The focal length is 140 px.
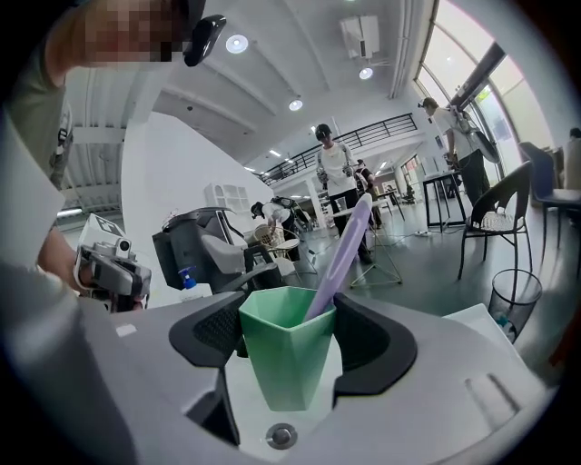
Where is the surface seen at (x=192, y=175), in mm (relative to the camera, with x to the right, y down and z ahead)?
(-1952, -1064, 2284)

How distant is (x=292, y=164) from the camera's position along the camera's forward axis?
643.7 centimetres

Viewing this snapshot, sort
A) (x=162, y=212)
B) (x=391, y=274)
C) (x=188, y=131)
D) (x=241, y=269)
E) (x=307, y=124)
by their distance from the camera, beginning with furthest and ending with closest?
(x=307, y=124) > (x=188, y=131) > (x=162, y=212) > (x=391, y=274) > (x=241, y=269)

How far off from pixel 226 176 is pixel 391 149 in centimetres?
558.7

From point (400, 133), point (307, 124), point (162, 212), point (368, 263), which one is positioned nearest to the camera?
point (368, 263)

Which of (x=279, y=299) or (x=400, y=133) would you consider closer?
(x=279, y=299)

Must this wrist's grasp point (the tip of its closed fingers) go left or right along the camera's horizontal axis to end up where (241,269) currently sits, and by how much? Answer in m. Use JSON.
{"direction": "left", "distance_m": 0.269}

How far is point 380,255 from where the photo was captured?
1.489m

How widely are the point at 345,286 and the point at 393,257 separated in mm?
708

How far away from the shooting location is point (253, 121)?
16.633 ft

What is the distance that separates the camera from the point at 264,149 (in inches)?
244.86

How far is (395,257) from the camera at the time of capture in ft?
4.298

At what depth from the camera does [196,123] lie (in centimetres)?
393.4

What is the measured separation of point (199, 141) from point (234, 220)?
8.605 ft

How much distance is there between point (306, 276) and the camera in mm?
1652

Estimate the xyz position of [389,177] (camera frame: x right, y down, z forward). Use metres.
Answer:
(5.336, -2.807, 6.255)

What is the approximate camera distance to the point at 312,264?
78.68 inches

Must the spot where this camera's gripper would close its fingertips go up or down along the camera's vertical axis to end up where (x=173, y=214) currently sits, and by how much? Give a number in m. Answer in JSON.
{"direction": "up", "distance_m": 0.197}

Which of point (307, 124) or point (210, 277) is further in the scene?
point (307, 124)

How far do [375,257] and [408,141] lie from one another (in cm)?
518.1

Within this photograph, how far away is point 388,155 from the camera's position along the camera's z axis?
15.033 feet

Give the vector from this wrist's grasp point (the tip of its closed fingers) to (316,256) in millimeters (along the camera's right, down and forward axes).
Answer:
(450, 418, 2249)

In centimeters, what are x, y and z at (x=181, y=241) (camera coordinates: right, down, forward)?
(-97.9, 10.3, 104.0)

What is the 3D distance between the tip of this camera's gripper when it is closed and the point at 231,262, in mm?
709

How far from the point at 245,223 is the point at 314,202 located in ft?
11.581

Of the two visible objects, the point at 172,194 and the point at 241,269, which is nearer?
the point at 241,269

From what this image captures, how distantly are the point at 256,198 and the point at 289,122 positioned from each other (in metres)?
4.115
